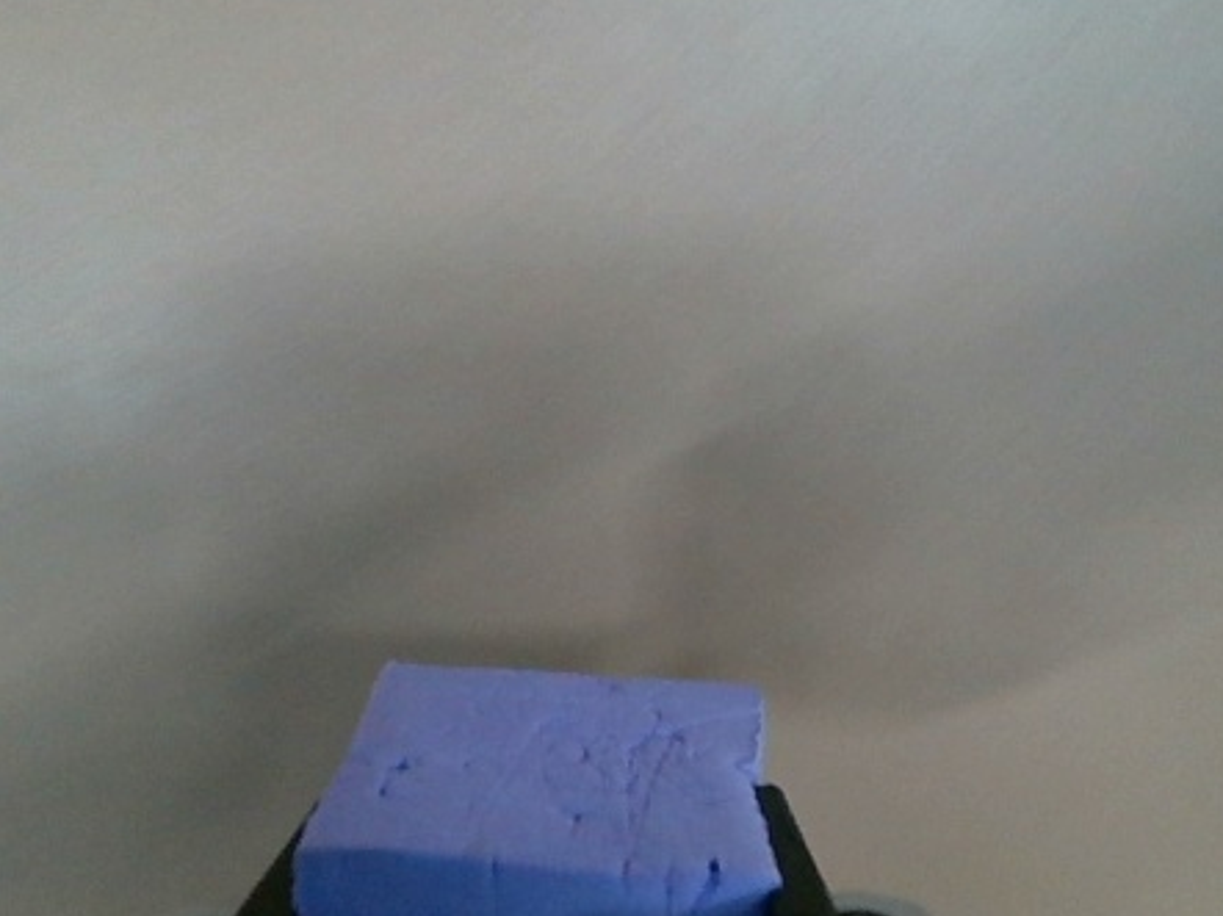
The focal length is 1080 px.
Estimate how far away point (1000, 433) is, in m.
0.235
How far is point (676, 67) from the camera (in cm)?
21.7
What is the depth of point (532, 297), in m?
0.230
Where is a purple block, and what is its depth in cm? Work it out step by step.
Position in the image: (540, 870)
Edge pixels: (297, 881), (776, 881)
Size in the image = 776 - 297 = 479 px
Physical size ≈ 5.6 cm
Distance = focal length * physical size / size in the image = 1080 * 5.6 / 479 = 12.6 cm
